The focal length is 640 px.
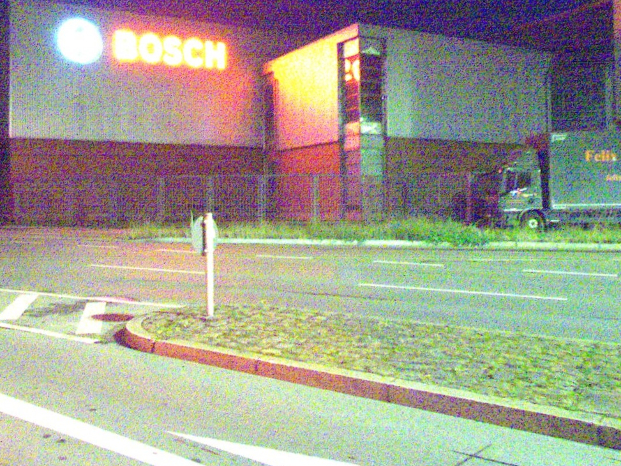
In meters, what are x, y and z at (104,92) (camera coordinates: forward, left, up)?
(33.89, 11.43, 7.57)

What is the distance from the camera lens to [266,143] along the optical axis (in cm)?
3928

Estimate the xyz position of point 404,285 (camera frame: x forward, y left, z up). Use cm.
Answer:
(1047, -145, -79)

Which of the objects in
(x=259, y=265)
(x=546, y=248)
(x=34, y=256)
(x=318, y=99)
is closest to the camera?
(x=259, y=265)

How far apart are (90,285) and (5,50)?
27.9 m

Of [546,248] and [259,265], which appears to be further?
[546,248]

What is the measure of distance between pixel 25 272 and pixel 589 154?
2073 cm

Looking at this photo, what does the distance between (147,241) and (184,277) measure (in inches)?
345

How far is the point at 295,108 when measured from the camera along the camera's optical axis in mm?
35630

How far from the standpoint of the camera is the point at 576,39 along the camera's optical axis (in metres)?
37.5

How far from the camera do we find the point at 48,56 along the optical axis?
32.1m

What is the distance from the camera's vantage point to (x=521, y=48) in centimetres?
3707

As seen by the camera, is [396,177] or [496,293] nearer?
[496,293]

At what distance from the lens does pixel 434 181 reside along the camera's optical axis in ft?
111

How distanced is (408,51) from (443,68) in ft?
7.84

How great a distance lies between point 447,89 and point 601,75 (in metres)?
8.34

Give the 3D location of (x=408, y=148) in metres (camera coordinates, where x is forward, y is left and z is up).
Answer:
(32.80, -4.86, 4.18)

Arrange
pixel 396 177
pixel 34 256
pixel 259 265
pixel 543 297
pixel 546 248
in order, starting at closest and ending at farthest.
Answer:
pixel 543 297 → pixel 259 265 → pixel 34 256 → pixel 546 248 → pixel 396 177

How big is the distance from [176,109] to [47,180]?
8.39 m

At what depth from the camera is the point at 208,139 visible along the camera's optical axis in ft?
123

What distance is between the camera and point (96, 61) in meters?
33.6

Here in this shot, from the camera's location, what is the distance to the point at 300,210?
1408 inches

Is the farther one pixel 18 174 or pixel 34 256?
pixel 18 174
